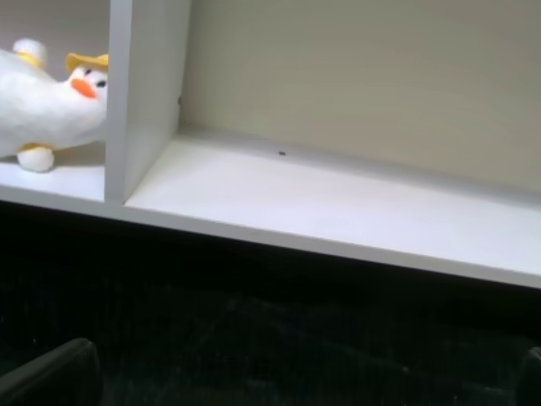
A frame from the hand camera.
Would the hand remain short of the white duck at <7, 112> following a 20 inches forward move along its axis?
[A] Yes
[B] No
[B] No
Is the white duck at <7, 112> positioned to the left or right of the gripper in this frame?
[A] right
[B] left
[B] left
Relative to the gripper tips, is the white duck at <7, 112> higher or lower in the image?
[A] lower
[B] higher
[B] higher
